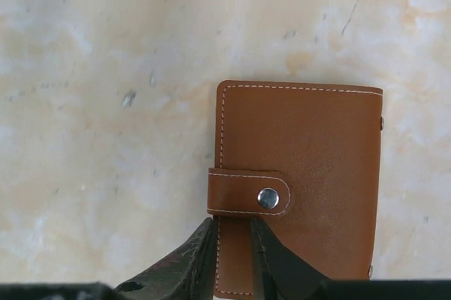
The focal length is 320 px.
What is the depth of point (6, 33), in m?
0.156
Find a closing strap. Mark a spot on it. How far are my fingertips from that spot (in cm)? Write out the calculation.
Where the fingertips would meet: at (235, 224), depth ~ 14.9 cm
Closing strap: at (235, 185), depth ~ 14.6 cm
Forward = object depth - fingertip depth = 14.6 - 14.9 = -0.3 cm
Right of the fingertips ~ 0.0 cm
Down from the fingertips ~ -1.8 cm
Distance = sqrt(forward**2 + right**2 + down**2) = sqrt((-0.3)**2 + 0.0**2 + (-1.8)**2) = 1.8 cm
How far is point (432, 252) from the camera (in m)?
0.169
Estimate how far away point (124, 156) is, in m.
0.163
